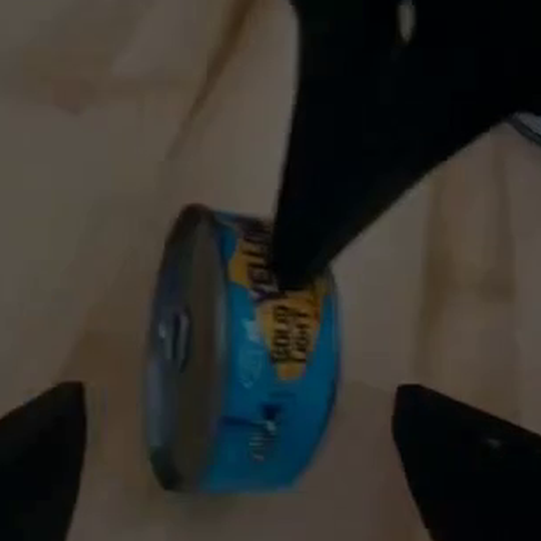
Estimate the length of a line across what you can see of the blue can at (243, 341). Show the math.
Physical span ≈ 7.1 cm
Edge pixels: (236, 492), (250, 218)
Span in the image = sqrt((250 - 236)^2 + (492 - 218)^2) = 274 px
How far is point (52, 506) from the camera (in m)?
0.088
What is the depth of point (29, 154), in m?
0.251
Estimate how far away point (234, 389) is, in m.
0.132
